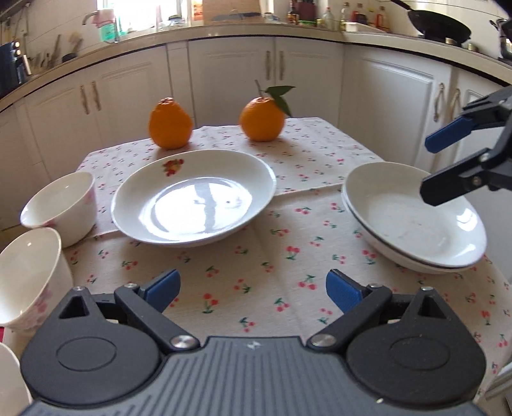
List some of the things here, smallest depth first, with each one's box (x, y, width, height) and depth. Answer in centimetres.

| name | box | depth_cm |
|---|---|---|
| black kitchen appliance | [20, 270, 466, 146] | 4.6 |
| white bowl | [342, 193, 128, 82] | 16.7 |
| white bowl | [20, 172, 77, 75] | 24.3 |
| white plate | [344, 162, 143, 106] | 26.4 |
| white plate | [111, 150, 165, 97] | 28.0 |
| orange fruit | [148, 98, 45, 51] | 36.6 |
| orange fruit | [239, 97, 46, 44] | 38.1 |

